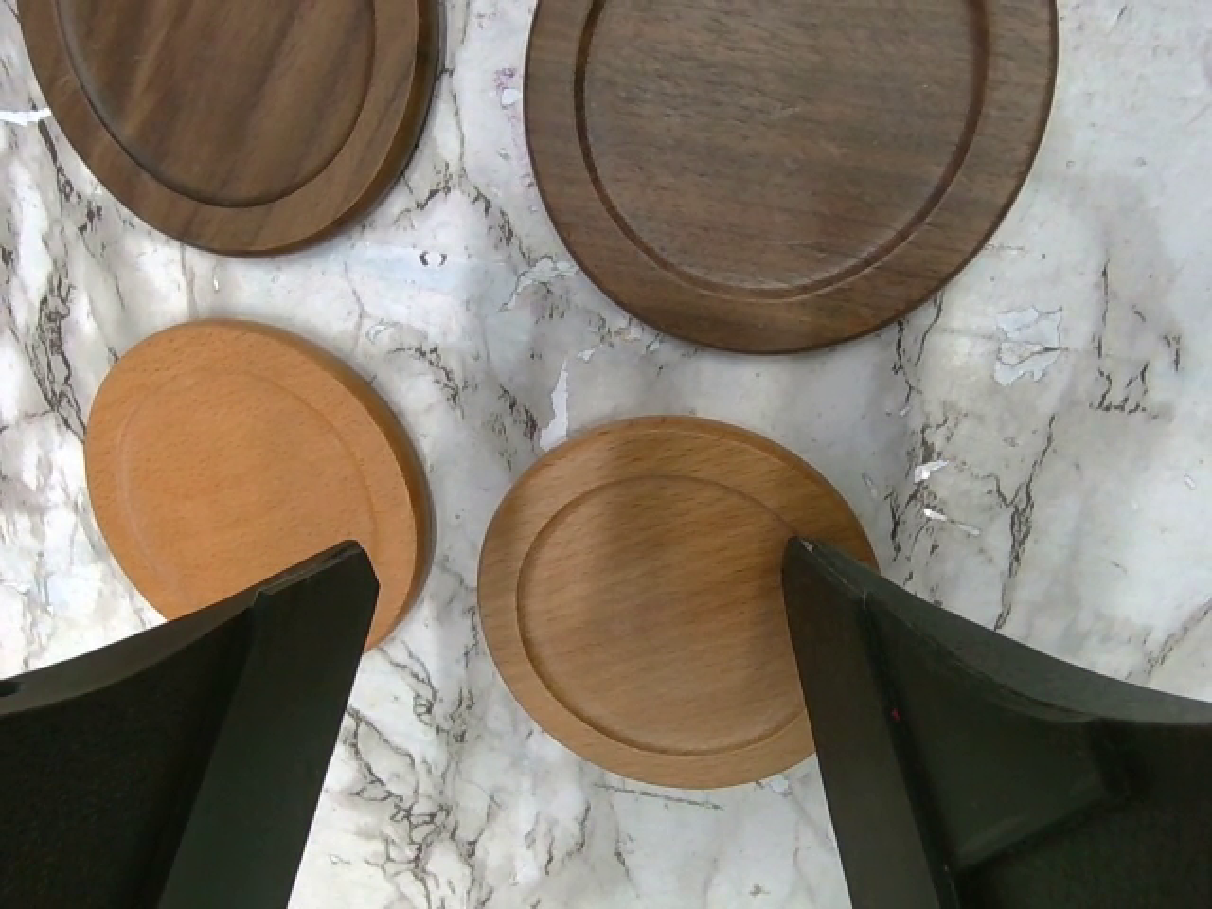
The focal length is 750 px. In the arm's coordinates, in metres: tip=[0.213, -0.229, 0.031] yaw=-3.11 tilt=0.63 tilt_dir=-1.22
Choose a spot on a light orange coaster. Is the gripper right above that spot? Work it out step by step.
Light orange coaster: at (241, 453)
Spot straight below the gripper: (589, 537)
Error right in the image ≈ -0.085 m
Error up in the image ≈ 0.014 m
Image right, in the arm's axes = (cos(yaw), sin(yaw)) = (cos(-3.11), sin(-3.11)) = (-1.000, -0.032)
Image up, in the arm's axes = (-sin(yaw), cos(yaw)) = (0.032, -1.000)
Move = error right × image right + error up × image up = -0.085 × (-1.000, -0.032) + 0.014 × (0.032, -1.000) = (0.085, -0.011) m
New position = tip + move = (0.213, -0.229) + (0.085, -0.011) = (0.298, -0.240) m
Distance to move = √(0.085² + (-0.011)²) = 0.086 m
Lined up (within 0.02 m)? 0.086 ≥ 0.02, so no
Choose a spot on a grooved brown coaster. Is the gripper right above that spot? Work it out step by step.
Grooved brown coaster: at (633, 616)
Spot straight below the gripper: (589, 537)
Error right in the image ≈ 0.009 m
Error up in the image ≈ -0.018 m
Image right, in the arm's axes = (cos(yaw), sin(yaw)) = (cos(-3.11), sin(-3.11)) = (-1.000, -0.032)
Image up, in the arm's axes = (-sin(yaw), cos(yaw)) = (0.032, -1.000)
Move = error right × image right + error up × image up = 0.009 × (-1.000, -0.032) + (-0.018) × (0.032, -1.000) = (-0.010, 0.018) m
New position = tip + move = (0.213, -0.229) + (-0.010, 0.018) = (0.203, -0.211) m
Distance to move = √((-0.010)² + 0.018²) = 0.021 m
Lined up (within 0.02 m)? 0.021 ≥ 0.02, so no
